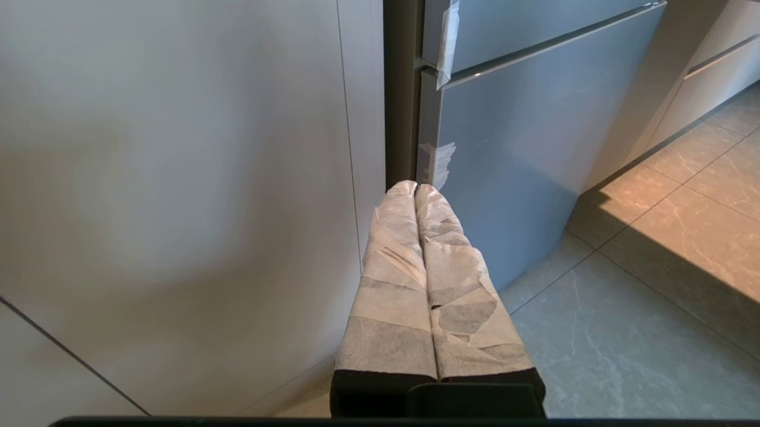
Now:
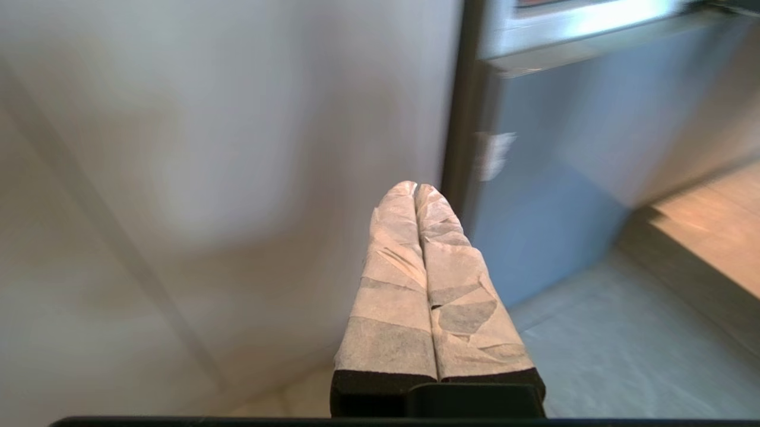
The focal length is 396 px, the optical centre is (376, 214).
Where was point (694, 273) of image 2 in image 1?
[641, 251]
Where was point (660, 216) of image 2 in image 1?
[605, 198]
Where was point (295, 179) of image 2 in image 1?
[230, 214]
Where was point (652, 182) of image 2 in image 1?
[595, 168]
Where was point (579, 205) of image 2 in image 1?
[530, 201]
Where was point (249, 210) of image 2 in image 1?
[181, 254]
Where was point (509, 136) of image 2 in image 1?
[451, 147]
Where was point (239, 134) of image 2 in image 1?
[156, 175]
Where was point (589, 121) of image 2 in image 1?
[531, 120]
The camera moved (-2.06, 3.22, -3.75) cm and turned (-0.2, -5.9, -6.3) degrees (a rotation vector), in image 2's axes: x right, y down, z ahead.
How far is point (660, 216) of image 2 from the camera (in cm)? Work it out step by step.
In image 1: (605, 198)
Lens distortion: small
Corrected for the turn = (605, 198) rotated by (0.2, 5.9, 6.3) degrees = (664, 225)
Parallax in y = 225 - 216 = 9 px, too small to triangulate
Depth by eye ≈ 143.6 cm
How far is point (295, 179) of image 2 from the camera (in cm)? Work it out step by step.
In image 1: (230, 214)
Lens distortion: small
Corrected for the turn = (230, 214) rotated by (0.2, 5.9, 6.3) degrees = (276, 199)
Parallax in y = 199 - 179 = 20 px
Pixels from centre = 199 - 214 = -15 px
Depth = (focal length × move down - pixels from centre × move ahead) / parallax = (396 × 3.22 - (-15) × (-3.75)) / 20 = (1275.12 - 56.25) / 20 = 1218.87 / 20 = 60.9 cm
